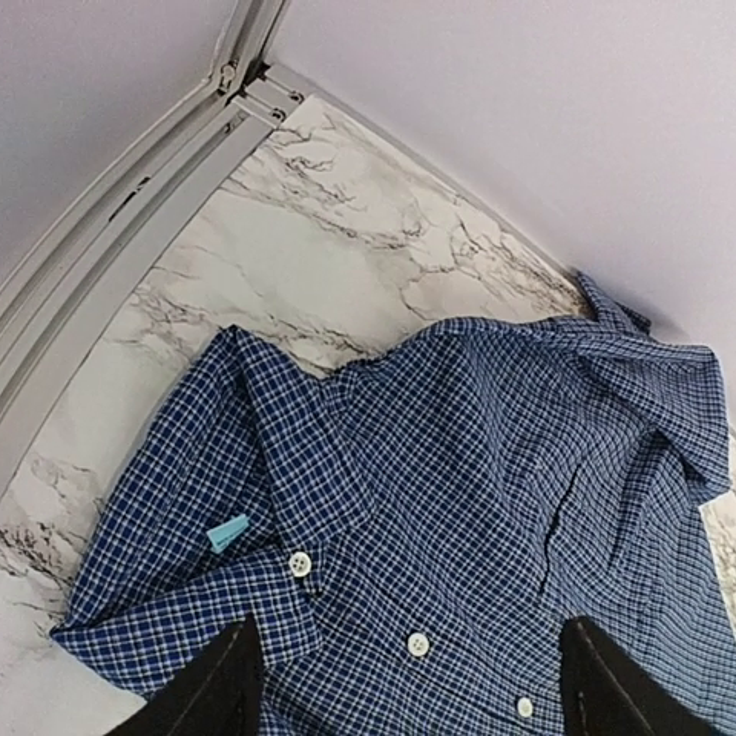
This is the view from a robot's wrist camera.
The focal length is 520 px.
**Were the garment at x=496, y=482 exchanged with an item placed at the very middle of the picture, in which direction, right or left, would the garment at x=496, y=482 be carried?
(a) left (b) right**
a

**Poking the garment at x=496, y=482 so it moves away from the image's vertical centre line: left or right side?
(a) right (b) left**
b

**After mirroring the image left-to-right, on which side of the gripper, right or left, would the pale button at x=301, y=566 sit?
(a) right (b) left**
a

**Annotating this image, I draw a line starting at the pale button at x=301, y=566 and ending at the gripper. Does it head right or left?
(a) right (b) left**
a

